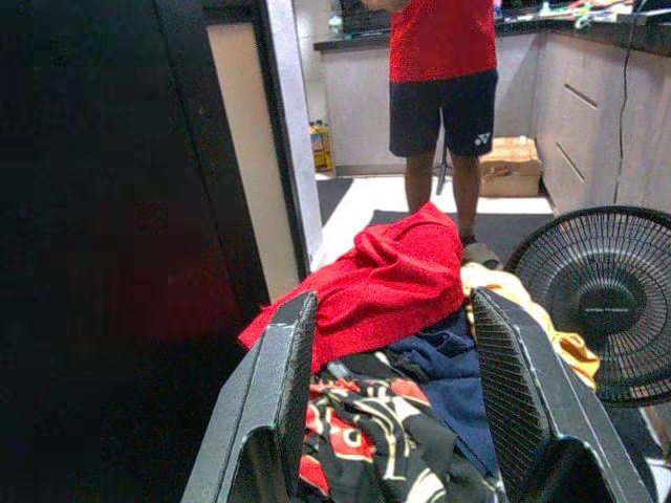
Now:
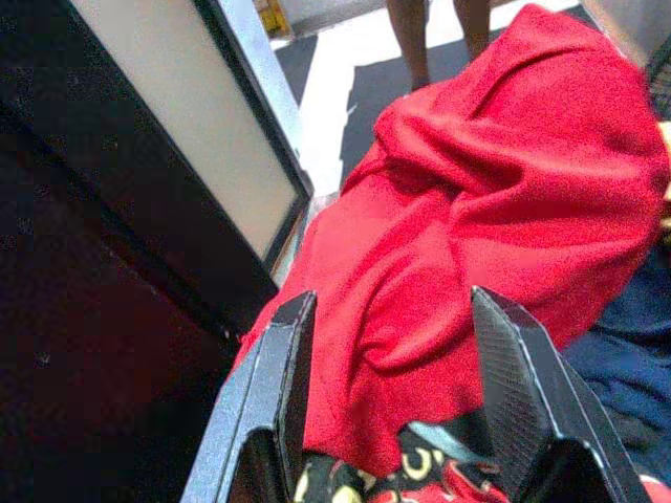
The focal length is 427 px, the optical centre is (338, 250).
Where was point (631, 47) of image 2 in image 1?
hidden
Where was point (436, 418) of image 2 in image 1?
[339, 359]
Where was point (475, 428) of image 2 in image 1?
[354, 365]
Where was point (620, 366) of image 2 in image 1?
[419, 349]
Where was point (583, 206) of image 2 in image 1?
[418, 279]
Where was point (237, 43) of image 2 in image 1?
[293, 171]
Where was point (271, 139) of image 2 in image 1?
[294, 241]
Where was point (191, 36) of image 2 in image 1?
[265, 158]
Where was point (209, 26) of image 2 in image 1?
[279, 156]
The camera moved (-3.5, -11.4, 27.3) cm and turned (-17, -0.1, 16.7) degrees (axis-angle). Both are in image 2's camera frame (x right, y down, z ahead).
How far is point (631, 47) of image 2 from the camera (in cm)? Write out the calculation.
Same point in image 1: hidden, so can't triangulate
Depth ~ 105.6 cm
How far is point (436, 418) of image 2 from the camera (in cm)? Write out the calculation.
Same point in image 1: (339, 359)
Lens distortion: small
Corrected for the turn = (339, 359) rotated by (17, 0.1, -16.7) degrees = (352, 227)
Shift in y = 227 - 418 = -191 px
Pixels from centre = 227 - 250 = -23 px
Depth = (focal length * move down - pixels from centre * move ahead) / shift = (427 * (-11.4) - (-23) * 27.3) / (-191) = (-4867.8 - (-627.9)) / (-191) = -4239.9 / (-191) = 22.2 cm
